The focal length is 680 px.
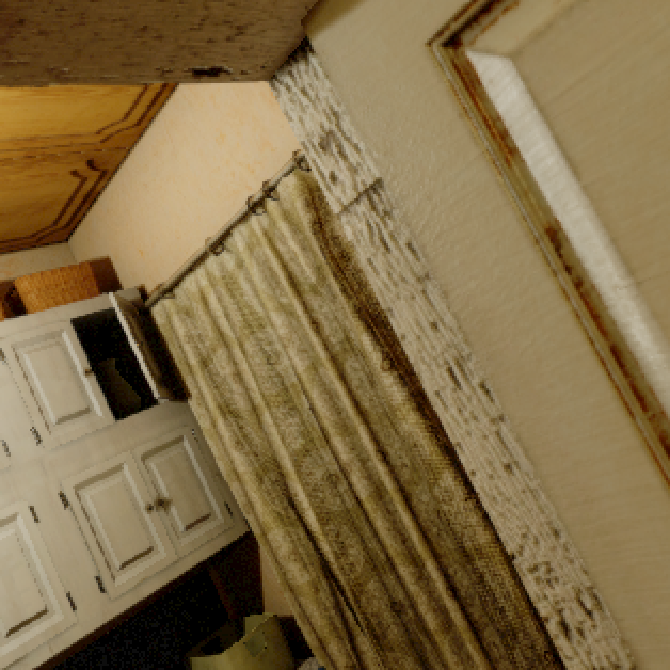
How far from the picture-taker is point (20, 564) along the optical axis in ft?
7.73

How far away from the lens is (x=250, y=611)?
123 inches

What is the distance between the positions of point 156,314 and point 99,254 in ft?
2.09

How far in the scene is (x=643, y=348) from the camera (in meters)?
0.67

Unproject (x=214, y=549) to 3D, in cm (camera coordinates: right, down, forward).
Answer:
(-45, 81, 276)

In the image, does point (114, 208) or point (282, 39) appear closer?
point (282, 39)

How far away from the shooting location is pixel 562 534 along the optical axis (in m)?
0.83

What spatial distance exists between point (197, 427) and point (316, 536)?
0.80m

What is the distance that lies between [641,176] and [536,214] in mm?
123

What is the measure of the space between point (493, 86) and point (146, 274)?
96.5 inches

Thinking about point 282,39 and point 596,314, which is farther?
point 282,39

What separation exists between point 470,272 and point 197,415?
214cm

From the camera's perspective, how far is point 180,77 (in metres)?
0.84

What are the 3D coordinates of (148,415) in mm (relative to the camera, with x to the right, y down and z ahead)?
(-724, 300, 2791)

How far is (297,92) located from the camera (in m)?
0.92

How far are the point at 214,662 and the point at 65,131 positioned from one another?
199cm

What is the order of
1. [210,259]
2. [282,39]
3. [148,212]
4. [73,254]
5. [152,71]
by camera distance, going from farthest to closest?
1. [73,254]
2. [148,212]
3. [210,259]
4. [282,39]
5. [152,71]

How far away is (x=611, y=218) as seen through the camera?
0.64 meters

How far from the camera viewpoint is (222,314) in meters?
2.47

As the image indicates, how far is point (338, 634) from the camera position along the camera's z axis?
2583 mm

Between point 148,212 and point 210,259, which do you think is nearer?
point 210,259

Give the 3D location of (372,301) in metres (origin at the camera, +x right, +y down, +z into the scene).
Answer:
(0.11, -0.10, 1.89)

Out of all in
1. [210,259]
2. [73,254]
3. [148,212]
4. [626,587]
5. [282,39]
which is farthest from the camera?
[73,254]
